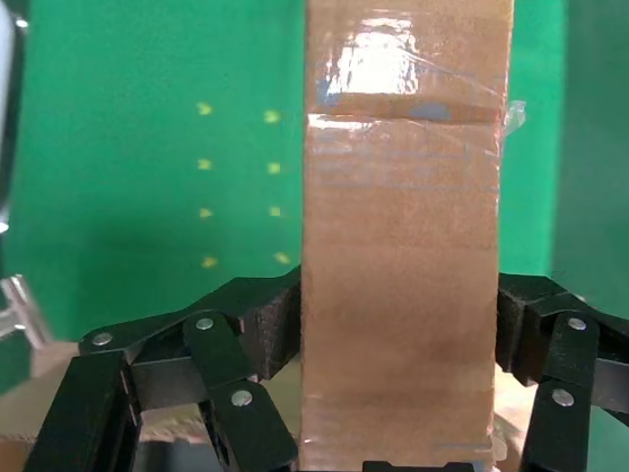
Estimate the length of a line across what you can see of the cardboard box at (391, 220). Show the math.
Physical span ≈ 4.8 cm
Edge pixels: (304, 218), (497, 223)
Apparent span = √((497 - 304)² + (223 - 218)²) = 193 px
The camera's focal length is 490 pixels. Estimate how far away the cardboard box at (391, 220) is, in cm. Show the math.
Depth = focal length · physical span / apparent span = 490 · 4.8 / 193 = 12.2 cm
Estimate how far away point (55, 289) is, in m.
0.509
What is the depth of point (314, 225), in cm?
12.3
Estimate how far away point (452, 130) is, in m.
0.120
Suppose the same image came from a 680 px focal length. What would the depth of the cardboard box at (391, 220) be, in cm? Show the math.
Depth = focal length · physical span / apparent span = 680 · 4.8 / 193 = 16.9 cm
